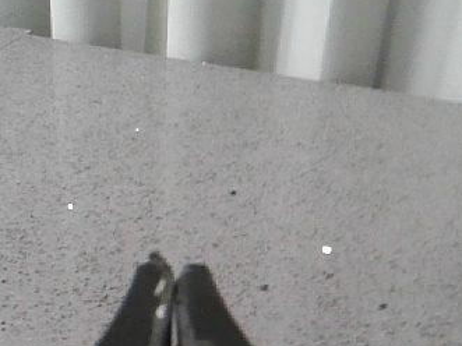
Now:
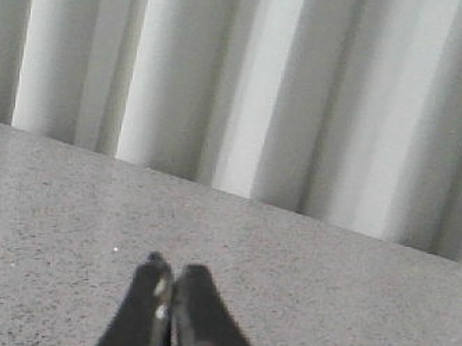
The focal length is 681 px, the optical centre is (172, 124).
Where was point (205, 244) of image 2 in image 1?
[277, 146]
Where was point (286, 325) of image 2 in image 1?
[378, 231]
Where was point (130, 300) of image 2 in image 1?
on the gripper
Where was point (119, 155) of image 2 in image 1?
[170, 53]
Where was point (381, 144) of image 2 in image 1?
out of view
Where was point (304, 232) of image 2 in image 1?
[386, 110]
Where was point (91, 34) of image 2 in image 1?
out of view
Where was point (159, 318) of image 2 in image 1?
on the gripper
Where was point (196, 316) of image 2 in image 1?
on the gripper
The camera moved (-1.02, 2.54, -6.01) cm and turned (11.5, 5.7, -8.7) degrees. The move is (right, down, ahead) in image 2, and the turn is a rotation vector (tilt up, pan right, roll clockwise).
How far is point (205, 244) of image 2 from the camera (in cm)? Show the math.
Same point in image 1: (277, 146)
Lens distortion: small
Corrected for the turn = (277, 146) rotated by (-11.5, -5.7, 8.7) degrees = (195, 295)
Shift in y = 295 - 244 = 51 px
Pixels from centre = 295 - 124 = 171 px
Depth = (focal length * move down - pixels from centre * move ahead) / shift = (681 * 2.54 - 171 * (-6.01)) / 51 = (1729.74 - (-1027.71)) / 51 = 2757.45 / 51 = 54.1 cm
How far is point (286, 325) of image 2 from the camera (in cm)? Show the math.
Same point in image 1: (378, 231)
Lens distortion: small
Corrected for the turn = (378, 231) rotated by (-11.5, -5.7, 8.7) degrees = (286, 399)
Shift in y = 399 - 325 = 74 px
Pixels from centre = 399 - 124 = 275 px
Depth = (focal length * move down - pixels from centre * move ahead) / shift = (681 * 2.54 - 275 * (-6.01)) / 74 = (1729.74 - (-1652.75)) / 74 = 3382.49 / 74 = 45.7 cm
